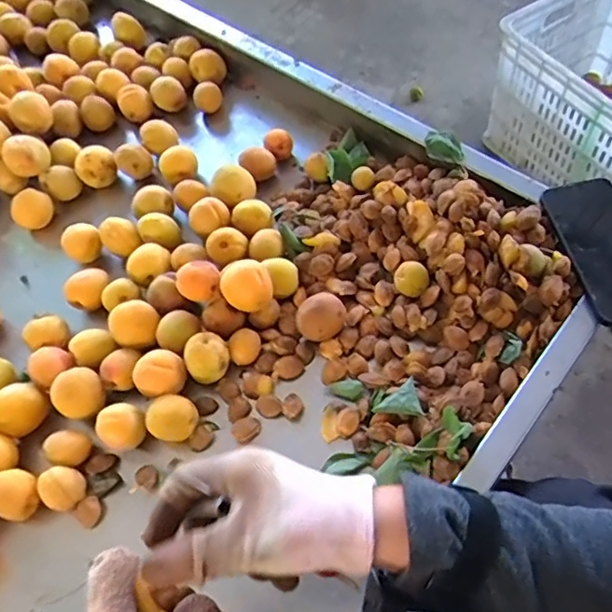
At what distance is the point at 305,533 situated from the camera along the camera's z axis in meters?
0.301

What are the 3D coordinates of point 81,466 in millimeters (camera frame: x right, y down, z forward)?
(-199, 146, 533)

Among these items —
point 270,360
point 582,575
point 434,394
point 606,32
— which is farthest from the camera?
point 606,32

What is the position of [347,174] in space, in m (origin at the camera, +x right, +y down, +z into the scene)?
(0.050, -0.150, 0.649)

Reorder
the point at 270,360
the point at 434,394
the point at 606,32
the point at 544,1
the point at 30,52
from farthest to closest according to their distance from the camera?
the point at 606,32
the point at 544,1
the point at 30,52
the point at 270,360
the point at 434,394

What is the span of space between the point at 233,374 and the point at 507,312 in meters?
0.275

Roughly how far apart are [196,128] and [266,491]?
1.948 feet

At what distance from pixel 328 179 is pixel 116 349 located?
0.295m

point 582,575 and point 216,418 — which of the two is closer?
point 582,575

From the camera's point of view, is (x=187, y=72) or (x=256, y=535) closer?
(x=256, y=535)

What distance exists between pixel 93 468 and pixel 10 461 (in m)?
0.069

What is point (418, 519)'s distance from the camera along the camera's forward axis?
0.970 feet

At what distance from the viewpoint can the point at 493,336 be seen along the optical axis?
0.521 m

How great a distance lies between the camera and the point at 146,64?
31.16 inches

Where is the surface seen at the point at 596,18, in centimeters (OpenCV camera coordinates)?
(65.2, -64.5, 120.6)

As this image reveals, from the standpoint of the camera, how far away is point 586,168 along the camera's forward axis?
1028 millimetres

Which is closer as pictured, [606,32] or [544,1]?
[544,1]

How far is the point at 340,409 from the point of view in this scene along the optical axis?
52.4cm

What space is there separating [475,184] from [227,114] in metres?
0.366

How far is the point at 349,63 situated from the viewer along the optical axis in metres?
1.479

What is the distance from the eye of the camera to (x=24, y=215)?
2.289ft

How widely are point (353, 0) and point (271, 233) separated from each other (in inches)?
48.78

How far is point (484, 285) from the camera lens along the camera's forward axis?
1.759ft
